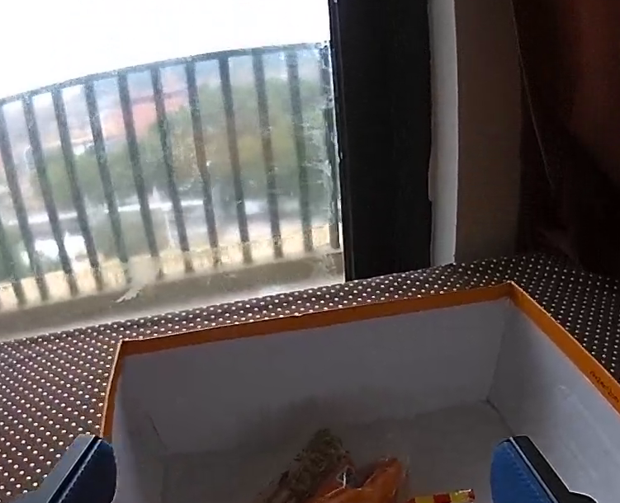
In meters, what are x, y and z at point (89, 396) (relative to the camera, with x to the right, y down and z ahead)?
(-0.210, 0.134, 0.439)

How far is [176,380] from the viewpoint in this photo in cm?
33.8

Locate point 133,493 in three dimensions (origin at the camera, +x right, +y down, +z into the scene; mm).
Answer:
(-108, 145, 271)

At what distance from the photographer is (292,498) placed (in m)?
0.299

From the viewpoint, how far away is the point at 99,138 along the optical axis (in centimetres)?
67.2

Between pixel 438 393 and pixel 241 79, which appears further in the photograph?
pixel 241 79

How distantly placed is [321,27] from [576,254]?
1.497 feet

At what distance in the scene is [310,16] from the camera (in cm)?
66.4

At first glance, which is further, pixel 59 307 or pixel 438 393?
pixel 59 307

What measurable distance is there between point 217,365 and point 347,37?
0.489 m

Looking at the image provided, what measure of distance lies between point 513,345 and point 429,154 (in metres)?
0.392

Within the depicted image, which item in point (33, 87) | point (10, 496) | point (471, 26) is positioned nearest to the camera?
point (10, 496)

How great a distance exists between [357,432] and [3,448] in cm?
31.4

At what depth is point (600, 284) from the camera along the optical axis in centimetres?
56.7

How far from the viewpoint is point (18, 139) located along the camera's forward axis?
0.641 m

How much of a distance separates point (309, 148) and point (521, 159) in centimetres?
30.4

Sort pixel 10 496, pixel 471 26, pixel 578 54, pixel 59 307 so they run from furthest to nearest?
pixel 59 307
pixel 471 26
pixel 578 54
pixel 10 496

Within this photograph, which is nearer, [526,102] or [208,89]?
[526,102]

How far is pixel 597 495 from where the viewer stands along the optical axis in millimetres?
241

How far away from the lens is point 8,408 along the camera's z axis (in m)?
0.424

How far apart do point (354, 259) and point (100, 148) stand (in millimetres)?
412

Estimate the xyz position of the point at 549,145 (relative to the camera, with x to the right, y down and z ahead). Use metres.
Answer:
(0.269, -0.125, 0.525)

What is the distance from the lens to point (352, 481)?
298 mm
